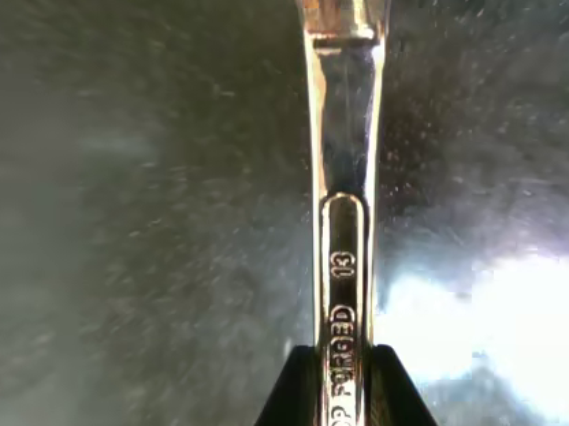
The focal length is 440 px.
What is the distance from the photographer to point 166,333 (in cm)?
26.1

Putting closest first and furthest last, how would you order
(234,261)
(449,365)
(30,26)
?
(449,365)
(234,261)
(30,26)

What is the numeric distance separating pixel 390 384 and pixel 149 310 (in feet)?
0.691

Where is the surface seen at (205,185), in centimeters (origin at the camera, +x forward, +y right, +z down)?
(24.5, -4.1, -1.5)

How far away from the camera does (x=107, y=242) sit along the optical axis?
267mm

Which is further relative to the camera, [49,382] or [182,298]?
[49,382]

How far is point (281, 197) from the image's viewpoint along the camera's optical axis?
0.234 metres

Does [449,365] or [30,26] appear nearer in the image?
[449,365]

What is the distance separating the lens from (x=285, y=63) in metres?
0.228

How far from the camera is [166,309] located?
259 mm

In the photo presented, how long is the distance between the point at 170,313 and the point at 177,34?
0.153 m

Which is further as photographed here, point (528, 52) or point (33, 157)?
point (33, 157)

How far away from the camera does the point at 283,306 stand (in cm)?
23.9

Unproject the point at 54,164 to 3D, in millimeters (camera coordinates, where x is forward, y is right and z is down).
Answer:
(272, -133, -28)

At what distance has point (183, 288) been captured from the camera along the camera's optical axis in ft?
0.837

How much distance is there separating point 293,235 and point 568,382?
0.155 m

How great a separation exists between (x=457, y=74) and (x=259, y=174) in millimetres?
111

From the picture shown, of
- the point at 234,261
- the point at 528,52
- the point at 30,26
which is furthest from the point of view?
the point at 30,26

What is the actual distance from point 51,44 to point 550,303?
0.303m

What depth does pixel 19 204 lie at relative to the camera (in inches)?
11.07

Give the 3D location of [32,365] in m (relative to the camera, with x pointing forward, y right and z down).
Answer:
(0.289, -0.154, 0.094)

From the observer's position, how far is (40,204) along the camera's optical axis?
0.909ft

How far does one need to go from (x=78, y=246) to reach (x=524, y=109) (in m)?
0.253
